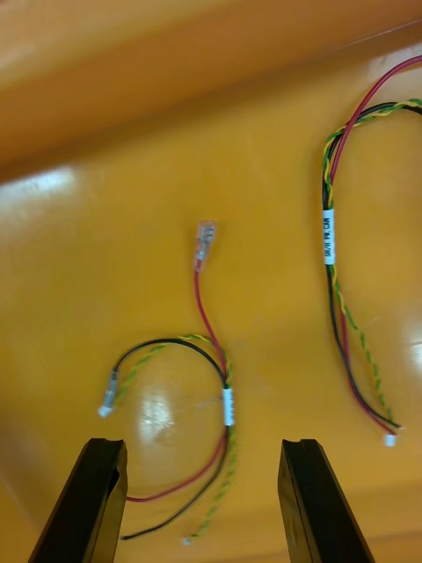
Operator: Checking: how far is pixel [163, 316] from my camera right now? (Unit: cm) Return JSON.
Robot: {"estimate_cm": 16.8}
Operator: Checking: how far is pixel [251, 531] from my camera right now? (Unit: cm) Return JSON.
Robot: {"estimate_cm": 21.5}
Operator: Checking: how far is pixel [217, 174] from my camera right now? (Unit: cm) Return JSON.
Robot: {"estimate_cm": 14.5}
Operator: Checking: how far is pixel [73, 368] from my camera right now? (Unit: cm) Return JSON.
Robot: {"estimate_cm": 17.9}
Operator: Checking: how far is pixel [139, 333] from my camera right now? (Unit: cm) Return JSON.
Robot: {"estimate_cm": 17.1}
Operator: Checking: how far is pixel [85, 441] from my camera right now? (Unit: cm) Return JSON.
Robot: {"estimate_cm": 19.6}
